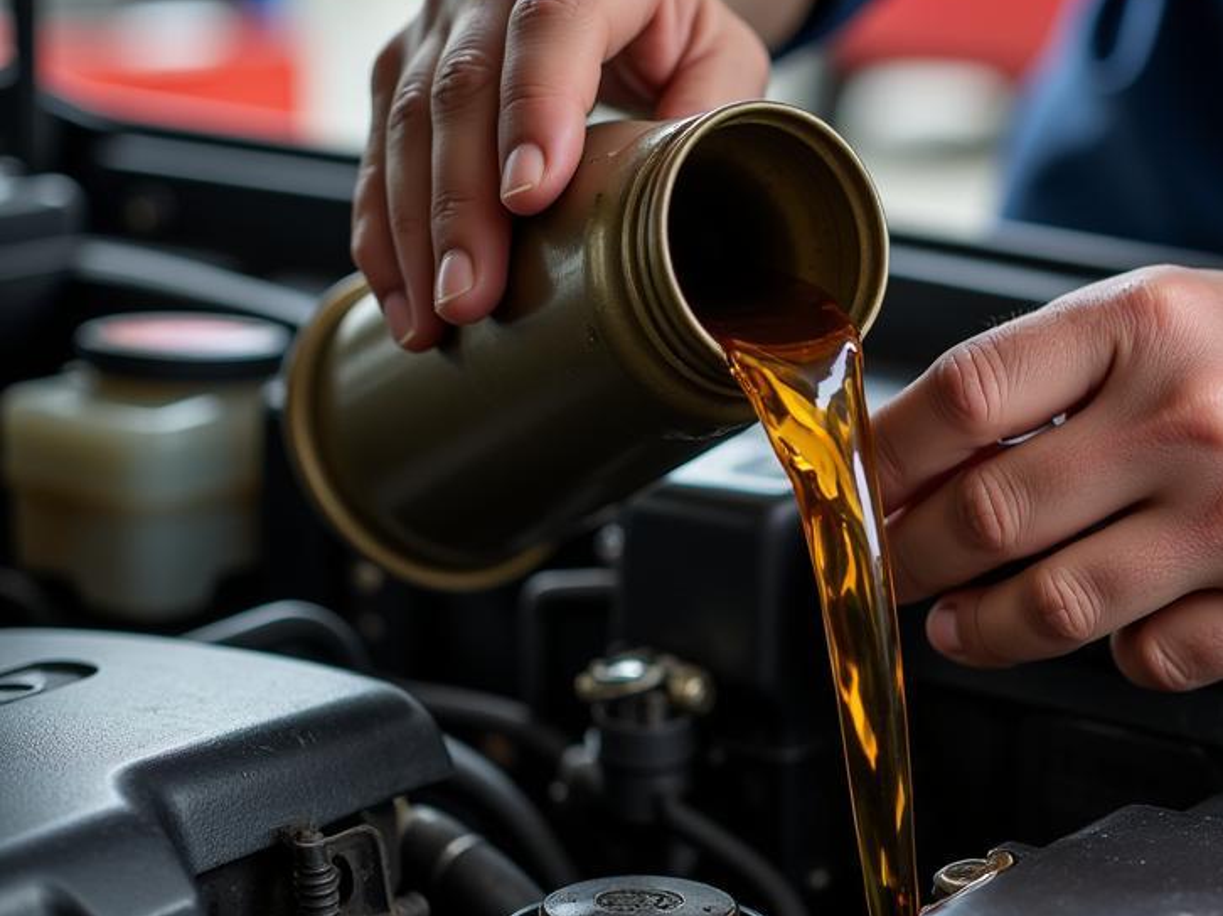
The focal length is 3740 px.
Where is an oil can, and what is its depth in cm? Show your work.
Position in the image: (580, 346)
Endpoints: (332, 521), (849, 149)
Span in pixels = √((849 − 332)² + (521 − 149)²) = 637 px
Physical span ≈ 19.2 cm
Distance from the camera = focal length × physical span / span in pixels = 3740 × 19.2 / 637 = 112.7 cm
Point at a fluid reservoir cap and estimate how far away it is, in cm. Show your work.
Position in the image: (184, 347)
Endpoints: (73, 342), (287, 349)
Span in pixels = √((287 − 73)² + (349 − 342)²) = 214 px
Physical span ≈ 8.4 cm
Distance from the camera = focal length × physical span / span in pixels = 3740 × 8.4 / 214 = 146.8 cm
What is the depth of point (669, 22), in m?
1.27
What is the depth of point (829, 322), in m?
1.10
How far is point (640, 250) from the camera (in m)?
1.05
